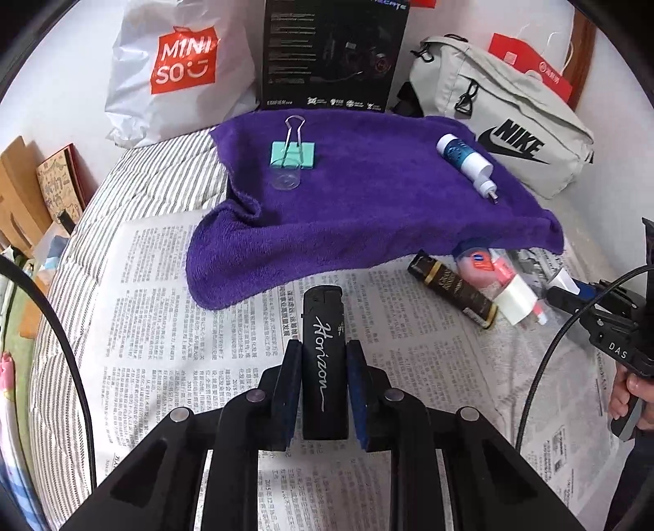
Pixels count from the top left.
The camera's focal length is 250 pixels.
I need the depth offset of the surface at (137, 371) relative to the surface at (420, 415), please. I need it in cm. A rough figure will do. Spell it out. Five centimetres.
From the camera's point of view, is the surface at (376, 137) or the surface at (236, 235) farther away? The surface at (376, 137).
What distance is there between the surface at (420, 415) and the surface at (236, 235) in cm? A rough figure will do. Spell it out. Twelve centimetres.
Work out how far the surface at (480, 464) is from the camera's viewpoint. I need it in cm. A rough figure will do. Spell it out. Four centimetres.
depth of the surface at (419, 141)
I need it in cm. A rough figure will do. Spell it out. Twenty-nine centimetres.
